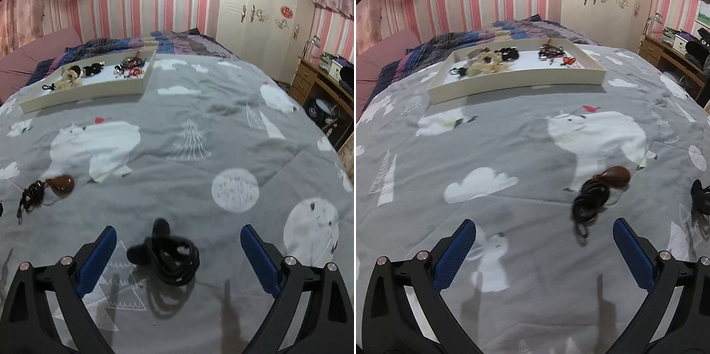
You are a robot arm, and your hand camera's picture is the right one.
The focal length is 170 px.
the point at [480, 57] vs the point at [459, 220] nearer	the point at [459, 220]
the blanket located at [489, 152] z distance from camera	191 mm
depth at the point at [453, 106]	241 mm
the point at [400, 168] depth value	182 mm
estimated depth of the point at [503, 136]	204 mm
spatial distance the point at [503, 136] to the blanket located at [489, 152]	30 mm
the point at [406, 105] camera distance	262 mm
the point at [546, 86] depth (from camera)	263 mm
